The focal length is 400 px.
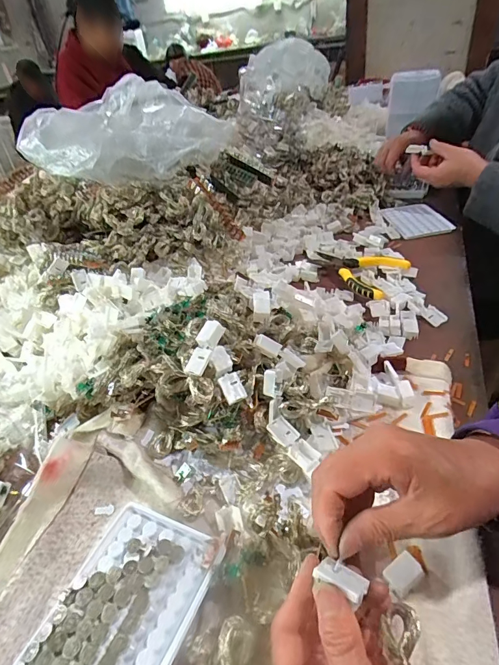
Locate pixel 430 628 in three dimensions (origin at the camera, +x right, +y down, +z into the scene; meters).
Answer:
(0.119, 0.195, 0.266)

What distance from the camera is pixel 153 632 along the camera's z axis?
0.874ft

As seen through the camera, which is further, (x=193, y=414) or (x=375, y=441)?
(x=193, y=414)

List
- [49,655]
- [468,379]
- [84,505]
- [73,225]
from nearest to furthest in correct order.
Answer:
[49,655] → [84,505] → [468,379] → [73,225]

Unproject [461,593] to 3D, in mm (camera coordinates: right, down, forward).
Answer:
(149, 183, 283)

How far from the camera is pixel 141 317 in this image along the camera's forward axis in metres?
0.496

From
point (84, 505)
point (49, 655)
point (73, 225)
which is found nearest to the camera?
point (49, 655)

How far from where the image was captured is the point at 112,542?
12.43 inches

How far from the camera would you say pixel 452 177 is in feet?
2.455

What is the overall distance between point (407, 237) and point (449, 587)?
0.581m

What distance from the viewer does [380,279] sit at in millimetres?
609

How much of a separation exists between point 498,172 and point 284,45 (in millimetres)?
1504

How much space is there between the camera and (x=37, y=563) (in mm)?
331

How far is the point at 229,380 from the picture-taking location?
0.376 meters

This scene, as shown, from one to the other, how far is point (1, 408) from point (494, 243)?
0.827 m

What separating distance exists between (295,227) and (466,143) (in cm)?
50.1

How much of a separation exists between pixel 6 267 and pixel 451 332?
72.0 cm

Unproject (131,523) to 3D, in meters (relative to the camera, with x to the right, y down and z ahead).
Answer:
(-0.096, 0.155, 0.327)

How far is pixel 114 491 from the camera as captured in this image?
38.1 centimetres

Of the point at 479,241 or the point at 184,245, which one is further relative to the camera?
the point at 479,241

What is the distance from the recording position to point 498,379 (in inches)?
38.73

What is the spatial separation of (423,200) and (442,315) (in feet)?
1.306

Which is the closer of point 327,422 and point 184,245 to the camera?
point 327,422
